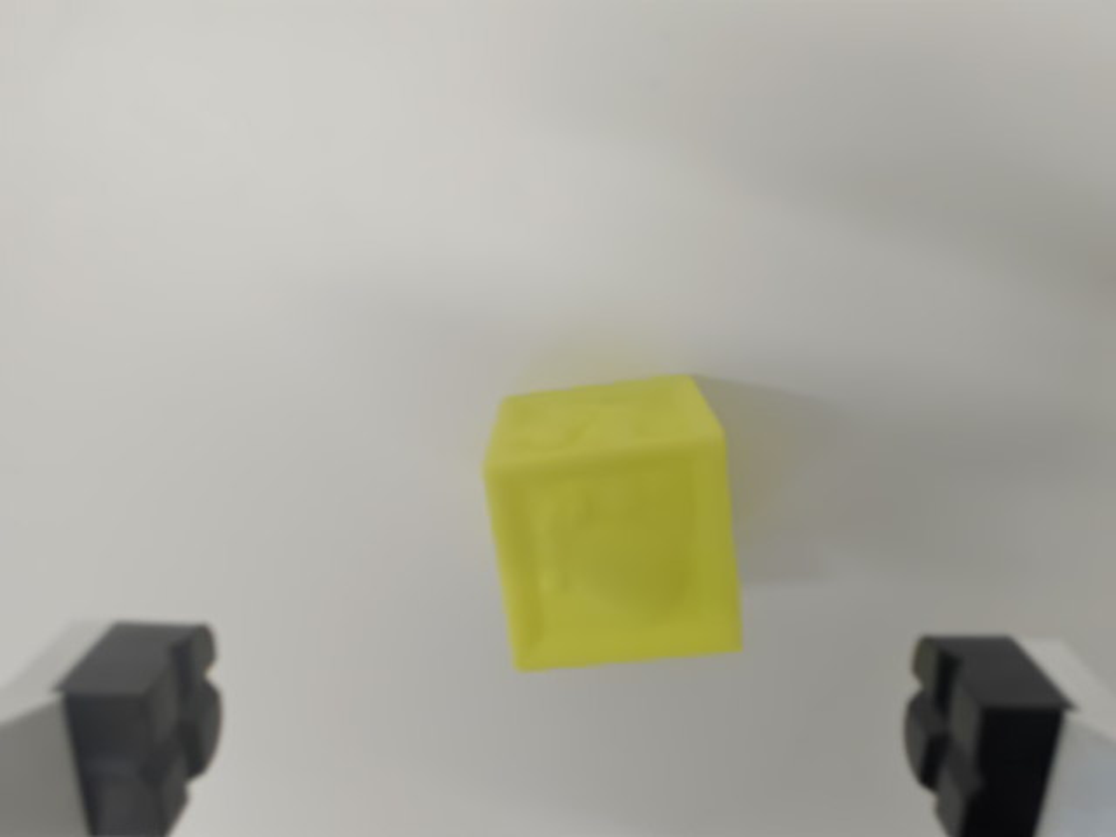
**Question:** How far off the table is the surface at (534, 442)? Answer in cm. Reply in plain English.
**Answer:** The surface at (534, 442) is 3.8 centimeters above the table.

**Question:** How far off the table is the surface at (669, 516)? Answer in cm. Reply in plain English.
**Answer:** Measured up from the table, the surface at (669, 516) is at 4.9 centimeters.

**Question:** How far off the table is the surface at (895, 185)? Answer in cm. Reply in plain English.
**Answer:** Relative to the table, the height of the surface at (895, 185) is 0.0 centimeters.

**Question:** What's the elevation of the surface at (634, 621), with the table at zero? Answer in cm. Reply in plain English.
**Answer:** Relative to the table, the height of the surface at (634, 621) is 4.9 centimeters.

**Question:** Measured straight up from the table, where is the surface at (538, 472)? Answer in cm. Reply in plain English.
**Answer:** Relative to the table, the height of the surface at (538, 472) is 4.9 centimeters.

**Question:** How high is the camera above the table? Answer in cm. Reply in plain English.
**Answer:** The camera is 23.5 centimeters above the table.

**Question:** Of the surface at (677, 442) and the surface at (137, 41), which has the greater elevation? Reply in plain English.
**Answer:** Of the surface at (677, 442) and the surface at (137, 41), the surface at (677, 442) is higher.

